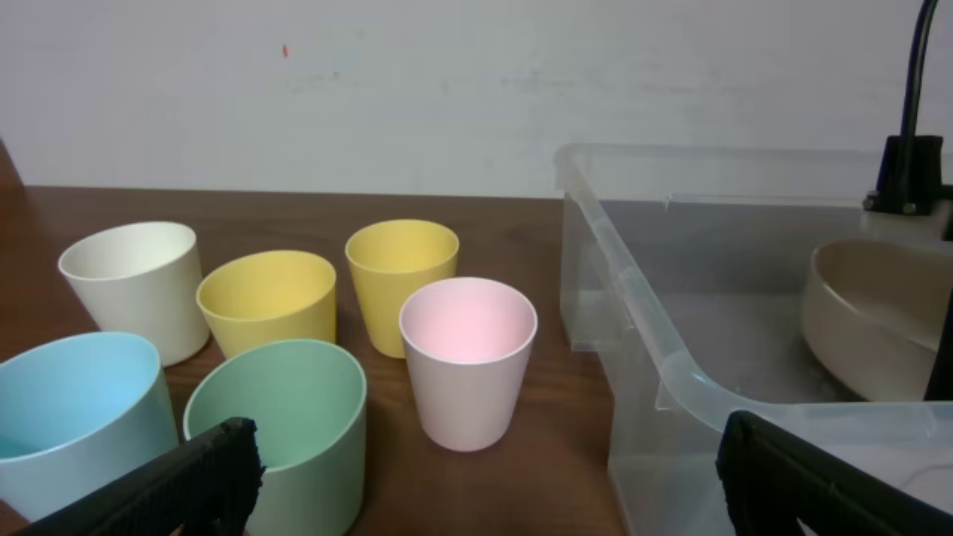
Which image direction, right or left, takes a centred tool toward the beige bowl at (879, 282)?
Options: right | left

right

Interpolating halfway from the pink cup at (468, 314) toward the mint cup at (292, 386), is the new point to the right or left of where you started?
Options: right | left

left

If the pink cup at (468, 314) is handed over to where the mint cup at (292, 386) sits, which way does it travel in the image, left or right?
Options: right | left

left

If you stood in front of the camera facing into its lens, which hand would be on the side of the beige bowl at (879, 282): right or left?
Options: left | right

left

